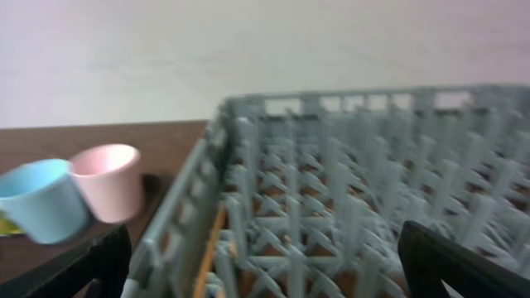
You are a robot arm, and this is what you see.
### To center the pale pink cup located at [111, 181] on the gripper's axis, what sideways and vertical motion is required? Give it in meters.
0.177 meters left, 0.094 meters down

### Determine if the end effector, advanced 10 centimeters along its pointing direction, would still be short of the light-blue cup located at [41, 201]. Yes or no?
yes

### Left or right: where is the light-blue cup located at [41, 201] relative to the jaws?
left

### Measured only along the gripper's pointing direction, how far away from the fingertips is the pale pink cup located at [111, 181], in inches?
7.6 inches

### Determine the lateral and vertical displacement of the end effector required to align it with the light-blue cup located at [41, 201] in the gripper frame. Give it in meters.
0.242 meters left, 0.103 meters down

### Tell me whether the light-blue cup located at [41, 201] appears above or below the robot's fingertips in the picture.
above

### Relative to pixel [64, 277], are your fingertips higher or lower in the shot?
higher

